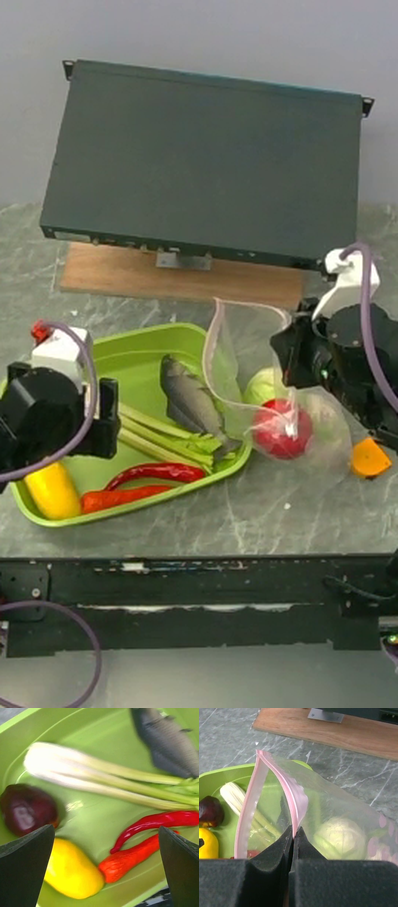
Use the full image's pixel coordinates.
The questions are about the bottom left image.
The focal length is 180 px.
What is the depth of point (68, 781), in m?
0.266
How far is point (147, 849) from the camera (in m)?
0.283
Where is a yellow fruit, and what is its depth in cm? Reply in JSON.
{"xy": [71, 871], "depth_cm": 24.4}
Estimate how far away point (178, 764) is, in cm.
28.6
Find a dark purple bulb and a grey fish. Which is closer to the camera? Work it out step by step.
Dark purple bulb: pixel (27, 808), depth ≈ 22.3 cm
Grey fish: pixel (170, 743), depth ≈ 27.7 cm
Compare the depths: 22.3 < 27.7
Closer to the camera: dark purple bulb
